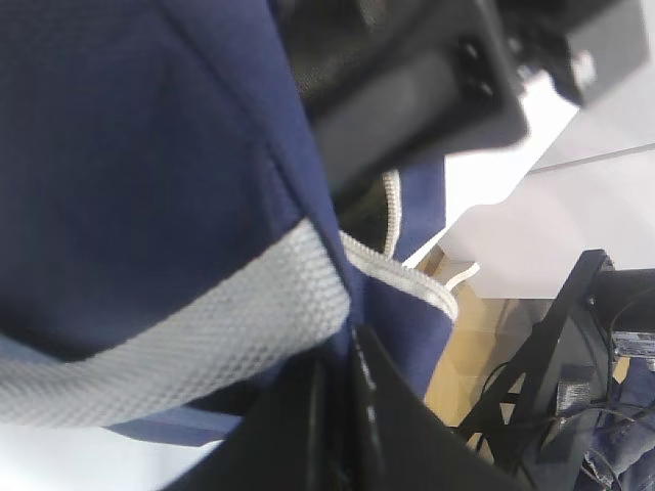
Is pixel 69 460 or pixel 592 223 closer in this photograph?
pixel 69 460

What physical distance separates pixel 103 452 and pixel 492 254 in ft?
4.17

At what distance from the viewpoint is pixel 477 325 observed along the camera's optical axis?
166.4 centimetres

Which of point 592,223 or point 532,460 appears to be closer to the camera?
point 532,460

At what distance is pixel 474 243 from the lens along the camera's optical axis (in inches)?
55.18

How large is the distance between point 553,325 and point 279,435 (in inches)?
21.99

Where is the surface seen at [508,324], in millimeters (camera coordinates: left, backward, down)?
(-625, -1759, 335)

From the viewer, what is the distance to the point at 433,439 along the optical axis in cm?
7.1

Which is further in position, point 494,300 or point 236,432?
point 494,300

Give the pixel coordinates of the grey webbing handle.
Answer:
(195, 327)

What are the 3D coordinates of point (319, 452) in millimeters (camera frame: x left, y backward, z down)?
(1, -72, 32)

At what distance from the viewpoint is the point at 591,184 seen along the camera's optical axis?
3.460 ft

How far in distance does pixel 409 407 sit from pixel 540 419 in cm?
56.8

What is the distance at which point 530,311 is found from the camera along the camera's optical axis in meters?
1.84

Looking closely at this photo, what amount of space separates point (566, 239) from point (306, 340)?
1.25 metres

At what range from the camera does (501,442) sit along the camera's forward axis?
585 mm

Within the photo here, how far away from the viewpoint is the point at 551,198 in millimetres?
1135

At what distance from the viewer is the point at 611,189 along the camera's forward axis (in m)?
1.04
